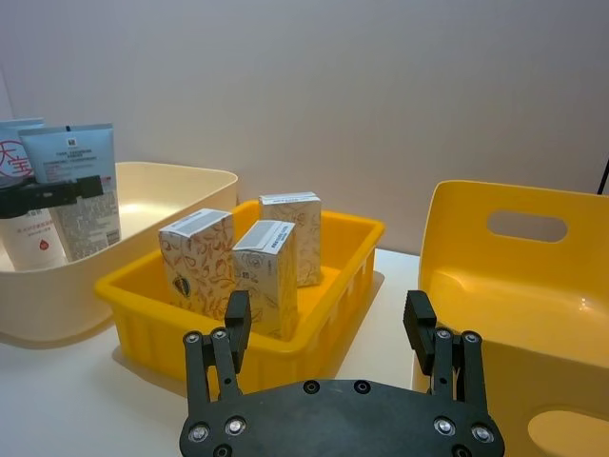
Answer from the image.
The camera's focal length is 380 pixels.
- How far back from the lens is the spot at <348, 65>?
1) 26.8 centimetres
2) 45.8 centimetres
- 2
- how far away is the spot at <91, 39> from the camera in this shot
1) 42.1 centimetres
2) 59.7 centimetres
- 2
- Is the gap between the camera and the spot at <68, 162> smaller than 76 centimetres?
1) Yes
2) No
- 1
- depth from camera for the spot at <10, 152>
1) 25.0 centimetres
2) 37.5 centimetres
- 2
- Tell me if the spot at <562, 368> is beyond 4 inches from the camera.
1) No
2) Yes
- 2
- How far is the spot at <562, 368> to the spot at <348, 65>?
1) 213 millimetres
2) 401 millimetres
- 2
